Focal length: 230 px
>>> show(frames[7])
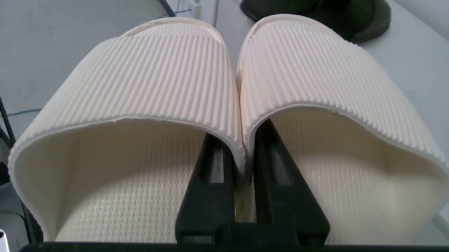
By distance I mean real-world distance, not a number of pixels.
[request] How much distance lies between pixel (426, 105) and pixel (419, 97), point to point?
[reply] About 18 millimeters apart.
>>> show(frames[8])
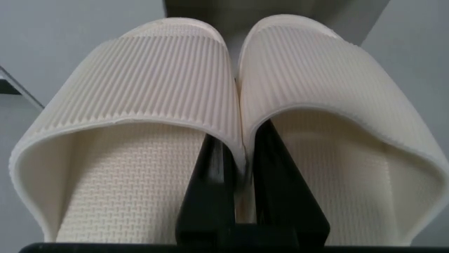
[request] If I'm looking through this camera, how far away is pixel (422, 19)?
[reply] The depth is 224 millimeters.
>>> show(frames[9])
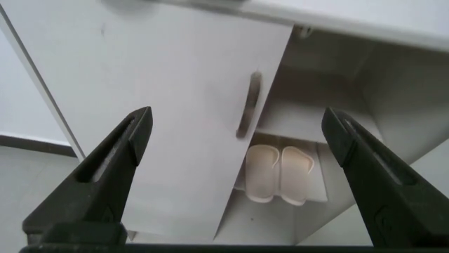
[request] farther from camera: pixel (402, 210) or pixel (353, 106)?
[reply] I'd go with pixel (353, 106).
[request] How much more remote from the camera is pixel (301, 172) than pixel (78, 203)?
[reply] Roughly 469 millimeters farther from the camera.
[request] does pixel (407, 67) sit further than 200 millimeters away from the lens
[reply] yes
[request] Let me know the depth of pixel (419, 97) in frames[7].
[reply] Around 374 millimeters.
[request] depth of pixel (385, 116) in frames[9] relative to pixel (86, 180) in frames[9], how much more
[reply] About 315 millimeters further away.
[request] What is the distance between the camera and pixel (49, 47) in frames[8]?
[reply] 203 millimeters.
